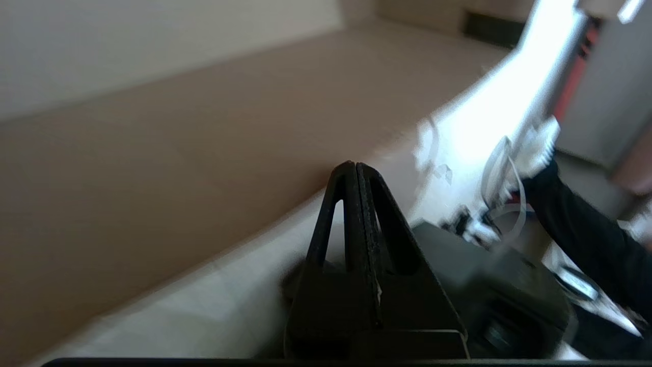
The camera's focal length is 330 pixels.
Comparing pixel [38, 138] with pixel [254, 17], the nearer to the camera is pixel [38, 138].
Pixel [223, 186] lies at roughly 4.6 inches from the camera.
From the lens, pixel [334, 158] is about 5.1 inches away.
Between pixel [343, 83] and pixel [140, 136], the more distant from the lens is pixel [343, 83].
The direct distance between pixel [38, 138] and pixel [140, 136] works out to 1.4 inches.
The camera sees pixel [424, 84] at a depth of 6.6 inches.
